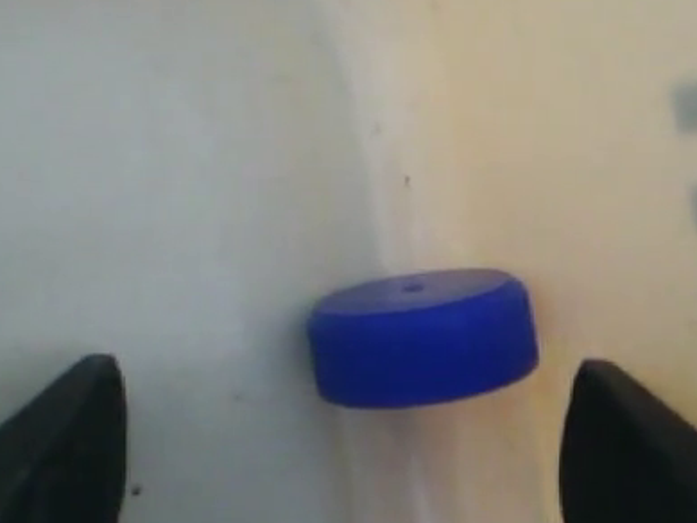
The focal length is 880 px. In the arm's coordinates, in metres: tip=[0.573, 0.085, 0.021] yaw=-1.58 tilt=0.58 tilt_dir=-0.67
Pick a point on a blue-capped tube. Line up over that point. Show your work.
Blue-capped tube: at (423, 337)
Spot straight below the gripper: (315, 404)
Offset right in the picture ≈ 0.005 m
Offset up in the picture ≈ 0.012 m
Picture right, in the arm's axes = (cos(yaw), sin(yaw)) = (cos(-1.58), sin(-1.58)) = (-0.009, -1.000)
Picture up, in the arm's axes = (-sin(yaw), cos(yaw)) = (1.000, -0.009)
Move = offset right · picture right + offset up · picture up = 0.005 · (-0.009, -1.000) + 0.012 · (1.000, -0.009) = (0.012, -0.005) m
New position = tip + move = (0.573, 0.085) + (0.012, -0.005) = (0.585, 0.080) m
Length of the move = √(0.012² + (-0.005)²) = 0.013 m
Already lined up (within 0.02 m)? 0.013 < 0.02, so yes
